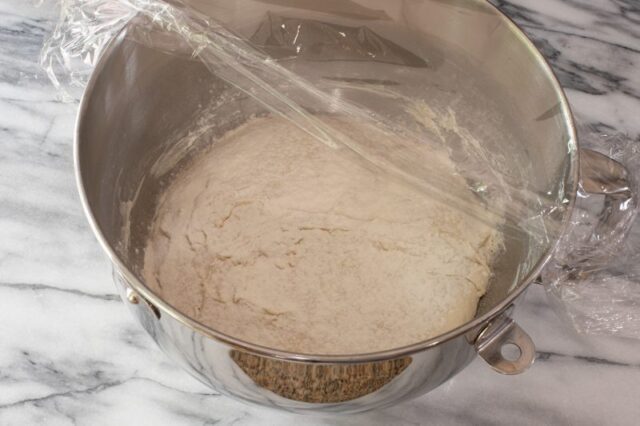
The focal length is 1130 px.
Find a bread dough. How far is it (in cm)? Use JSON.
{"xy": [314, 244], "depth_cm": 60.5}
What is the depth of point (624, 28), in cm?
75.2
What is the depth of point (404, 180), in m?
0.636
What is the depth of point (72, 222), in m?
0.631
